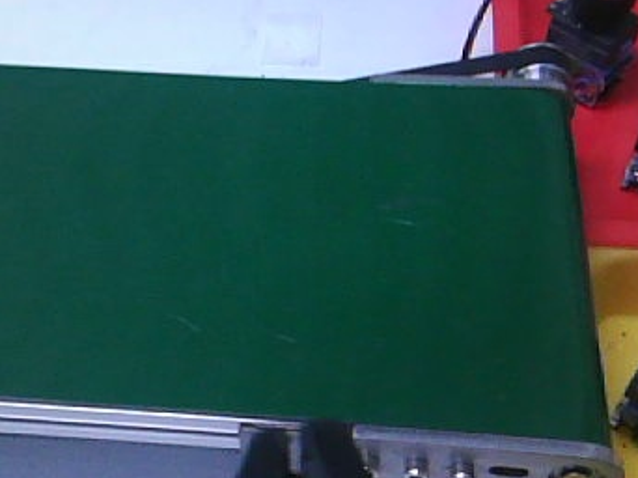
Looking through the camera, the spot at pixel (209, 111) is about 35.5 cm away.
Relative to the spot at pixel (303, 83), the spot at pixel (99, 14) is further back by 13.9 cm.
Looking through the camera, the spot at pixel (441, 150) is about 34.2 cm away.
Seen from the camera, the spot at pixel (109, 346) lies at a depth of 29.2 cm.
